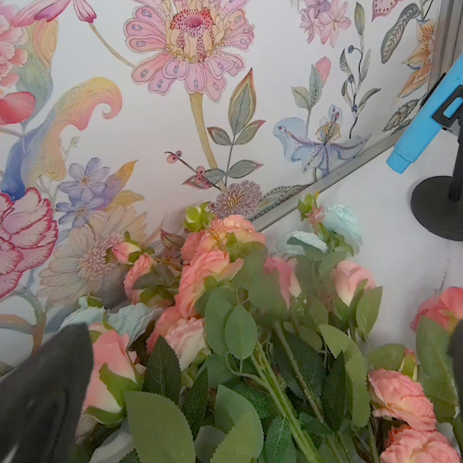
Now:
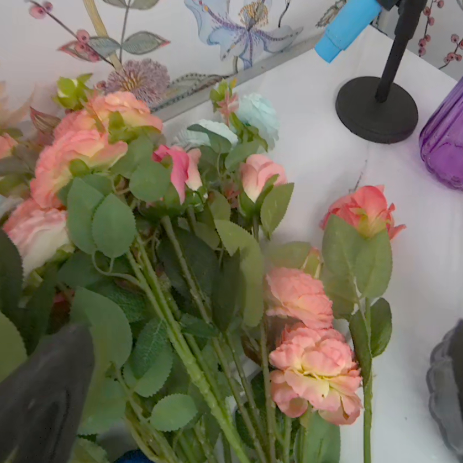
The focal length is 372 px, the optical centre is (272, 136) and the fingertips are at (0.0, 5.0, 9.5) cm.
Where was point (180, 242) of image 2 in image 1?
[289, 345]
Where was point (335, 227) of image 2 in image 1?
[426, 329]
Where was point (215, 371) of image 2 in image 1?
out of view
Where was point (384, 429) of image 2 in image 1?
out of view
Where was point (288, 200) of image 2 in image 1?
[378, 303]
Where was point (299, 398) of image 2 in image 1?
out of view
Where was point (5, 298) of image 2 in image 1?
[169, 393]
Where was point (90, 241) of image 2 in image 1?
[223, 345]
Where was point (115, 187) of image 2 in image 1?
[238, 298]
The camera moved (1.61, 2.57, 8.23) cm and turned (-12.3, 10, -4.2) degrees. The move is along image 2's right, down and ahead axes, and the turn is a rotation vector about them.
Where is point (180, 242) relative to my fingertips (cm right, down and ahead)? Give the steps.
Match in image 1: (289, 345)
Lens distortion: small
With the camera's turn undone = (289, 345) rotated by (12.3, -10, 4.2) degrees = (214, 250)
Shift in x = 214 - 180 = 34 px
Pixels from centre = 214 - 272 = -58 px
Depth = (focal length × move right - pixels from centre × move ahead) / shift = (372 × 1.61 - (-58) × 8.23) / 34 = (598.92 - (-477.34)) / 34 = 1076.26 / 34 = 31.7 cm
Right of the camera ≈ -7.9 cm
Down from the camera ≈ 8.5 cm
From the fingertips = (right, down, depth) - fingertips = (-7.9, 8.5, 31.7) - (0.0, 5.0, 9.5) = (-7.9, 3.5, 22.2) cm
Between the fingers? no
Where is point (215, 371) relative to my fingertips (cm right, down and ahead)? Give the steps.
Match in image 1: out of view, so can't triangulate
Depth by eye ≈ 26.7 cm
Right of the camera ≈ -4.1 cm
Down from the camera ≈ 15.9 cm
From the fingertips = (right, down, depth) - fingertips = (-4.1, 15.9, 26.7) - (0.0, 5.0, 9.5) = (-4.1, 10.9, 17.2) cm
Between the fingers? no
